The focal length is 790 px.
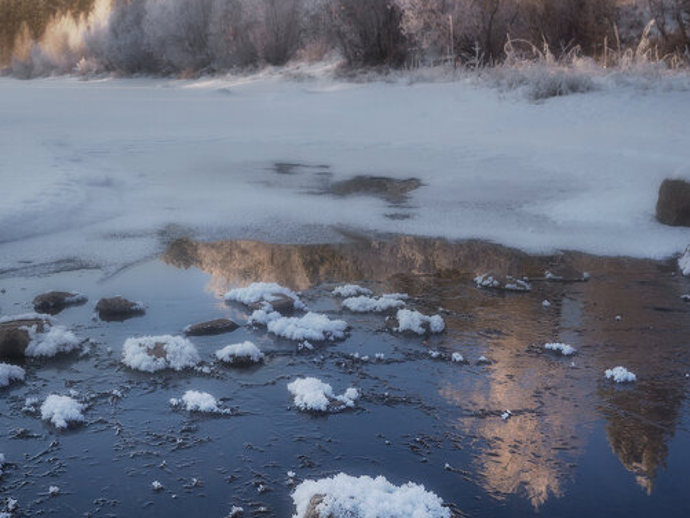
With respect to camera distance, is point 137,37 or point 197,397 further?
point 137,37

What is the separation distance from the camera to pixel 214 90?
24574 millimetres

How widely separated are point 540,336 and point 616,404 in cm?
102

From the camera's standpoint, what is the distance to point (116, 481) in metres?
3.36

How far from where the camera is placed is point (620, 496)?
3380 mm

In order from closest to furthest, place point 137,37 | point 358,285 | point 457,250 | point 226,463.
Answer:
point 226,463 < point 358,285 < point 457,250 < point 137,37

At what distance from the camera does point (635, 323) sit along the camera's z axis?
553 cm

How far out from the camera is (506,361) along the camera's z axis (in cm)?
476

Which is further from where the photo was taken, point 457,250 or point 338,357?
point 457,250

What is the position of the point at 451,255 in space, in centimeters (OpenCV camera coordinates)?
(96, -2, 733)

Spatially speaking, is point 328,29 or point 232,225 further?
point 328,29

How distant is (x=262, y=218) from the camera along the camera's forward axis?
336 inches

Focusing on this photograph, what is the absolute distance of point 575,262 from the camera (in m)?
7.12

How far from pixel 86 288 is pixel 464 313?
2935 millimetres

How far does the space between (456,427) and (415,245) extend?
386 cm

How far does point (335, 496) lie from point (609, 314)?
10.6 feet

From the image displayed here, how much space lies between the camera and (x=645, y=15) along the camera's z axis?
17.6m

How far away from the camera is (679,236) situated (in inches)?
303

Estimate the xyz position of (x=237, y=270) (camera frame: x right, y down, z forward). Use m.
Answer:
(-0.94, 0.11, 6.84)

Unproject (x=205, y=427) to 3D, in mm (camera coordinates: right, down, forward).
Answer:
(-699, 846, 3869)

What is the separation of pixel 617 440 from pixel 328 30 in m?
21.8

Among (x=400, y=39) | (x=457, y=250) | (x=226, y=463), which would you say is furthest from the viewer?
(x=400, y=39)

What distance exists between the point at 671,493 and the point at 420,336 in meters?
2.02
